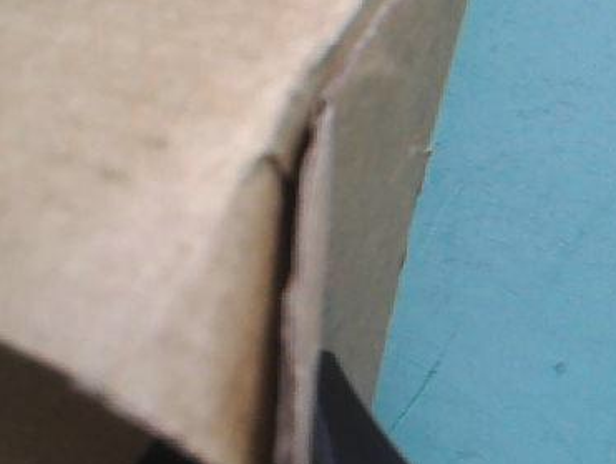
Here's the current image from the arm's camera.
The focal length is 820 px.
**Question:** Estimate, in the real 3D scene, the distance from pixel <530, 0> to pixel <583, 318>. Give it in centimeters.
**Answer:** 11.8 centimeters

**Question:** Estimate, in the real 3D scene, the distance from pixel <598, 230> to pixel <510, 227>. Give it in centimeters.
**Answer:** 2.6 centimeters

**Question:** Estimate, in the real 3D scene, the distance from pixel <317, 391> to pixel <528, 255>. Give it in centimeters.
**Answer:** 16.6 centimeters

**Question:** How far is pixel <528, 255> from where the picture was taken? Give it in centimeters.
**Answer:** 25.7 centimeters

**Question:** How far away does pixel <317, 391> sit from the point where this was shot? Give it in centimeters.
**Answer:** 10.5 centimeters

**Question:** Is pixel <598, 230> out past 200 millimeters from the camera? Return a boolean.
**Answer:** true

